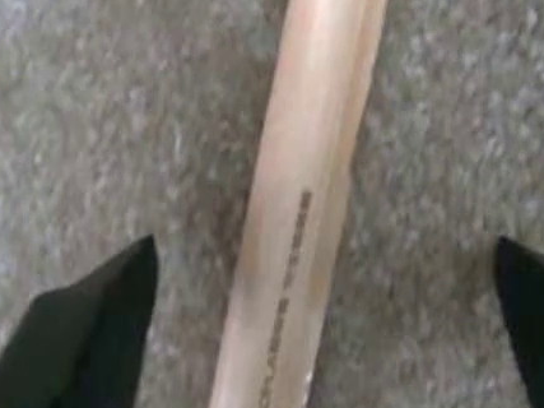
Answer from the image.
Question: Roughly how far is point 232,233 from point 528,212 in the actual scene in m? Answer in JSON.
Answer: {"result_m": 0.073}

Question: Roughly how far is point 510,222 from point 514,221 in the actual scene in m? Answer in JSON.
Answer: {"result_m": 0.001}

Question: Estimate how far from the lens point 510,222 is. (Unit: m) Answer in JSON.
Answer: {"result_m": 0.150}

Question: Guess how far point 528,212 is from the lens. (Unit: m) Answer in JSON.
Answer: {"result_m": 0.149}

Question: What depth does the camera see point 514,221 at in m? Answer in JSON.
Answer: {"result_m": 0.150}

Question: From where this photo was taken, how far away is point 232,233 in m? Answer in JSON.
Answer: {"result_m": 0.162}

